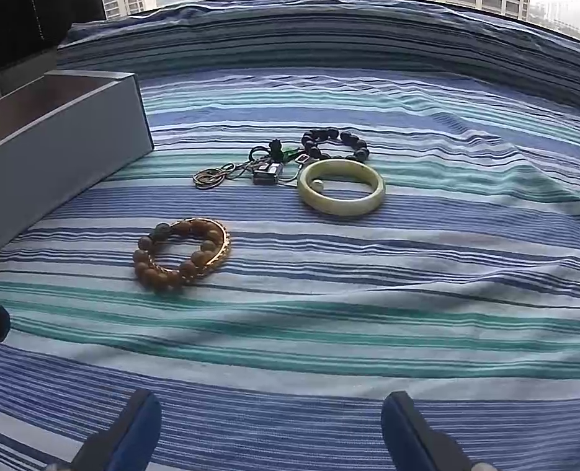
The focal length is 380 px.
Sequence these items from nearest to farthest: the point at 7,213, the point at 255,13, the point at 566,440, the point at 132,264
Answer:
the point at 566,440, the point at 132,264, the point at 7,213, the point at 255,13

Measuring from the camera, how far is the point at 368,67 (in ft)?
2.156

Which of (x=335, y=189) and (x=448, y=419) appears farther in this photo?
(x=335, y=189)

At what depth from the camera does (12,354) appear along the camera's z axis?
217mm

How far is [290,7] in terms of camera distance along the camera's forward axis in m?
0.632

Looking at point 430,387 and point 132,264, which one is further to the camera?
point 132,264

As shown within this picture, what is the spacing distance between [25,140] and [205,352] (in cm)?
27.8

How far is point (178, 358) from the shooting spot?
0.217m

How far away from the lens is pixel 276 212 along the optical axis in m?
0.323

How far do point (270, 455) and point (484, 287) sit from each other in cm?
18.1

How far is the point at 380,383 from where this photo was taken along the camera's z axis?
7.85 inches

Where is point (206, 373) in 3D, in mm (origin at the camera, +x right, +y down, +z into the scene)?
(-49, 80, 209)

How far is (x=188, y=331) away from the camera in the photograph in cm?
22.9

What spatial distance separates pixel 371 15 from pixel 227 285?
1.978 feet

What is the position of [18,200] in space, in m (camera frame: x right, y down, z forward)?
(-0.273, -0.046, 0.316)

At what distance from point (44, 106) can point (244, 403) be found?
620 mm

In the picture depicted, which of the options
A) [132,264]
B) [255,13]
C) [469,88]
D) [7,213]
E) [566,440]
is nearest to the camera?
[566,440]

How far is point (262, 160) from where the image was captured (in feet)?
1.245

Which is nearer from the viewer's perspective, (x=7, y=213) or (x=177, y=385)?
(x=177, y=385)

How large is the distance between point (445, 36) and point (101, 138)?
606mm

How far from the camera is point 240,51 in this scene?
674 mm

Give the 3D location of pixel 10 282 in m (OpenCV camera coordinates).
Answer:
(-0.252, 0.033, 0.277)

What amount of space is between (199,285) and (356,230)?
12.8 centimetres
